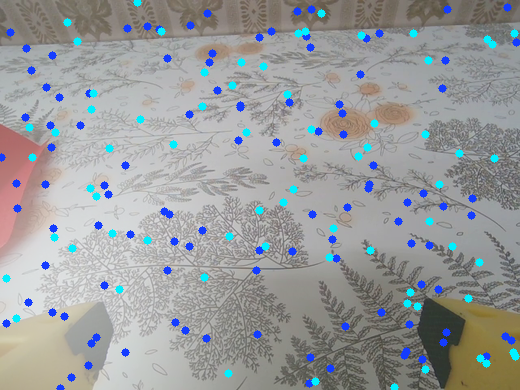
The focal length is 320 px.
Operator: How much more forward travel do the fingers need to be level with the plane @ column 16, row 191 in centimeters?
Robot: Still 13.0 centimeters.
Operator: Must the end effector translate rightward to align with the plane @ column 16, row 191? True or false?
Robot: false
